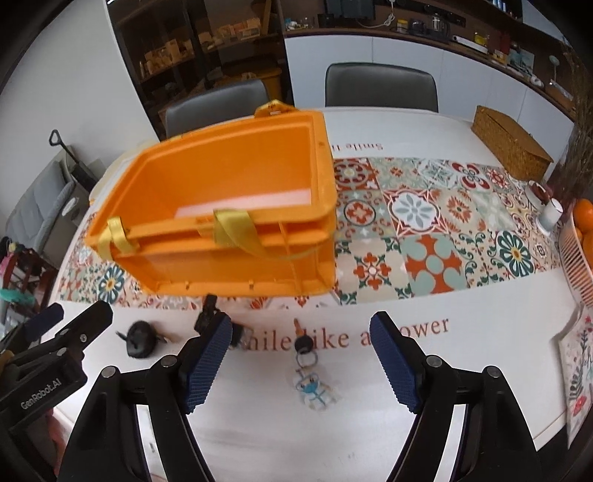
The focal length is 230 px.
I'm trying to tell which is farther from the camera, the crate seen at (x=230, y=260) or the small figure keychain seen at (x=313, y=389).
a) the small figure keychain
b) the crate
b
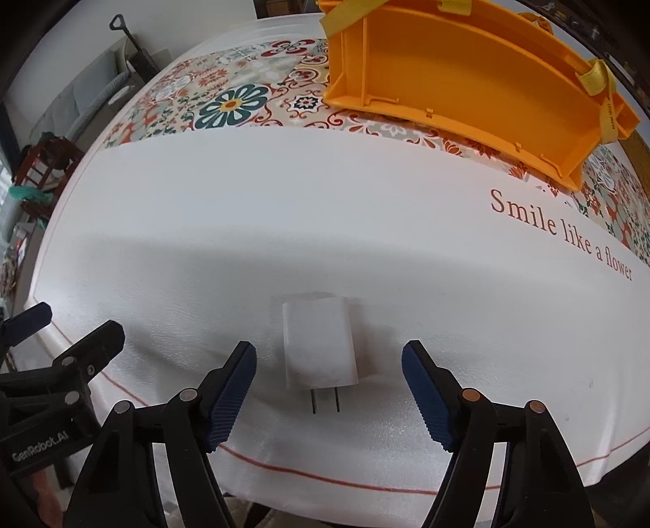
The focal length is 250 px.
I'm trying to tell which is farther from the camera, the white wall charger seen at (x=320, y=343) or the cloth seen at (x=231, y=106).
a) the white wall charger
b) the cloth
b
